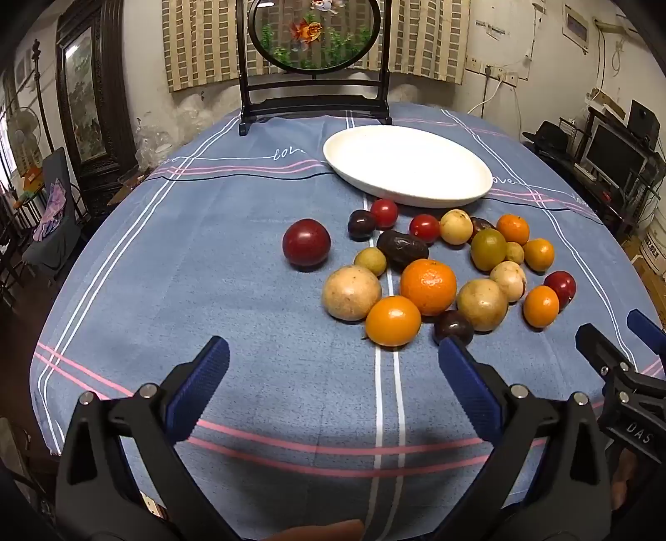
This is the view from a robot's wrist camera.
The point at (391, 196) and the point at (393, 178): which of them is farther from the lens?
Answer: The point at (393, 178).
How far away does the point at (258, 224) sit from the point where this was shot (mm)?
Answer: 273 mm.
How far does the point at (166, 266) lie from the point of view of this shot (mm)?
Answer: 229 mm.
Let me know whether the point at (364, 198) is farther from the camera than 200 mm.
Answer: Yes.
